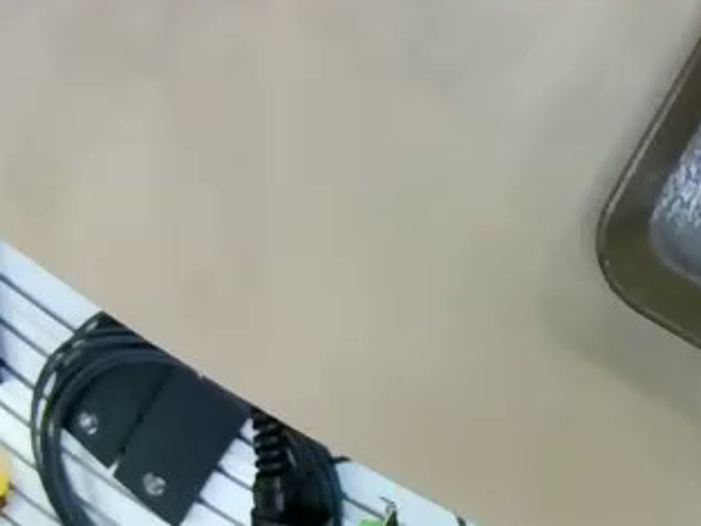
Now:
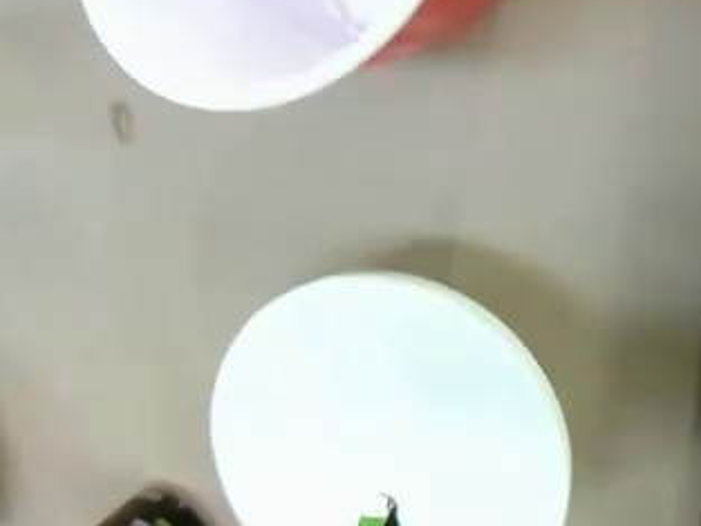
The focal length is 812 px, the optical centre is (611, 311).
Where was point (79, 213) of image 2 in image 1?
out of view
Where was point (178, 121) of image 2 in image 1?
out of view
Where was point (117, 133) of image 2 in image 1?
out of view
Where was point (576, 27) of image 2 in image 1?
out of view
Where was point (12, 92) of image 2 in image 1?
out of view
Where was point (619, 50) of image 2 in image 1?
out of view
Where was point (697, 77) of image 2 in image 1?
out of view
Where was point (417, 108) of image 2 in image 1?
out of view
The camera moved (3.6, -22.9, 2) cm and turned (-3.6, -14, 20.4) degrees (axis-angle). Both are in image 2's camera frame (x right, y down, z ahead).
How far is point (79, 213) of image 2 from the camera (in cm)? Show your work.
Same point in image 1: out of view, so can't triangulate
Depth by eye ~ 27.1 cm
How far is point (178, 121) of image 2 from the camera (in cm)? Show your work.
Same point in image 1: out of view, so can't triangulate
Depth by eye ~ 25.7 cm
